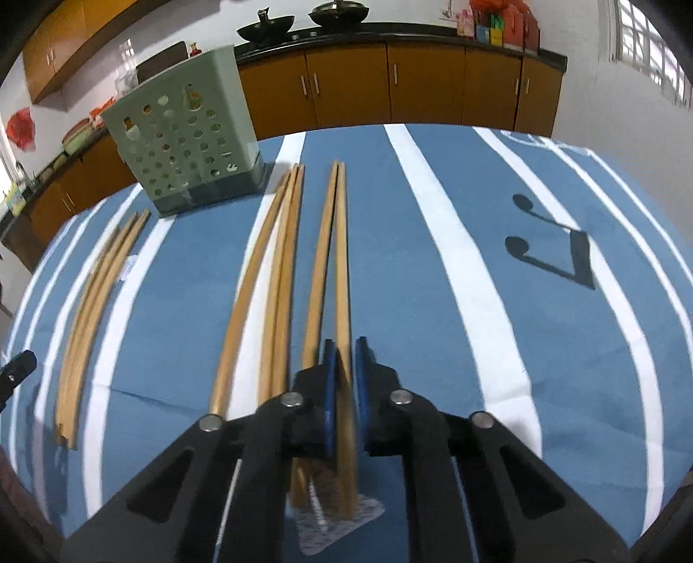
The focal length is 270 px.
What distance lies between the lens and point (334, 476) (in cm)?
9.5

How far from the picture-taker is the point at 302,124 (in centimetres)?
117.1

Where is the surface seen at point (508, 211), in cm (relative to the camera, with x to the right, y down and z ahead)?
(13.8, -5.9, 18.8)

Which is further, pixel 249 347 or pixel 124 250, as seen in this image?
pixel 124 250

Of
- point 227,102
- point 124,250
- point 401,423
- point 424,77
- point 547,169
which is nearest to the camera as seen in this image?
point 401,423

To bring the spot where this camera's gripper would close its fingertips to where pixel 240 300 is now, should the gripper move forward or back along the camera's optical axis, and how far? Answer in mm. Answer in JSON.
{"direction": "forward", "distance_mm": 26}

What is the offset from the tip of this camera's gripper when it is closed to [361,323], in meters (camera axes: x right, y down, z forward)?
(0.008, -0.014, 0.012)

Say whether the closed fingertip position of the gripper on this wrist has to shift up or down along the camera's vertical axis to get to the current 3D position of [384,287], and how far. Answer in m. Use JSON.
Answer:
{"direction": "up", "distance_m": 0.034}

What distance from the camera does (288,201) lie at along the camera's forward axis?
0.681 feet

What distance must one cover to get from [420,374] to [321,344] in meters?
0.053

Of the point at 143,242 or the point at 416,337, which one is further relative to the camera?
the point at 143,242

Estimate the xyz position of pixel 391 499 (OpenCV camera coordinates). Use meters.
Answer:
(0.020, 0.095, 0.086)

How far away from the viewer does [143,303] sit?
16.7 cm

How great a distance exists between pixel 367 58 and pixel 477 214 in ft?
4.040

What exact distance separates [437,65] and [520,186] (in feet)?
4.106

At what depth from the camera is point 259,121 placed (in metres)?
1.115

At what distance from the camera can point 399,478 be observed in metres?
0.092

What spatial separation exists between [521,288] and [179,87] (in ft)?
0.944

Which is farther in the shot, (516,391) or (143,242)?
(143,242)

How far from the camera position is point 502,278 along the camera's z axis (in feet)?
0.489

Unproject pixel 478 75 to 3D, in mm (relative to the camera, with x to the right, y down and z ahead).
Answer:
(704, -1098, 952)

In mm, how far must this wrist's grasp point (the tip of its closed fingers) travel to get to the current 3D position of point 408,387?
34

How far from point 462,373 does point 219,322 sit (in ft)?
0.464

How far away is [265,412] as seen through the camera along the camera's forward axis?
0.070m

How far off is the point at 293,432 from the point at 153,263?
211 mm

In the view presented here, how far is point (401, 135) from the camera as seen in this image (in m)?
0.288

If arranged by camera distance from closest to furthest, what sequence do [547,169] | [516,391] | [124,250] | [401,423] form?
1. [401,423]
2. [516,391]
3. [124,250]
4. [547,169]
